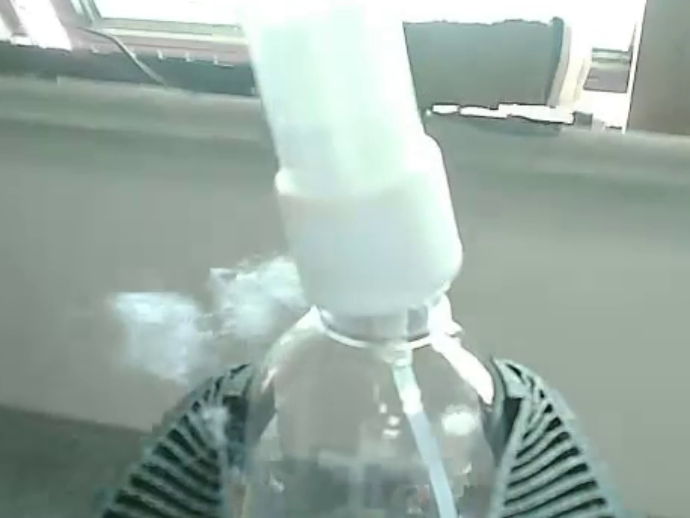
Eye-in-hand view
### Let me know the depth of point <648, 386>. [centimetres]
44.3 centimetres

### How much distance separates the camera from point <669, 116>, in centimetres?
43.6 centimetres

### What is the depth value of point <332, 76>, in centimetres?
8.3 centimetres

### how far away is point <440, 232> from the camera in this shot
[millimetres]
93 millimetres

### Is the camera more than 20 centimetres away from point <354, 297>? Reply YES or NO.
NO

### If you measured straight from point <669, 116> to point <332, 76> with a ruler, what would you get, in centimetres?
42.1 centimetres

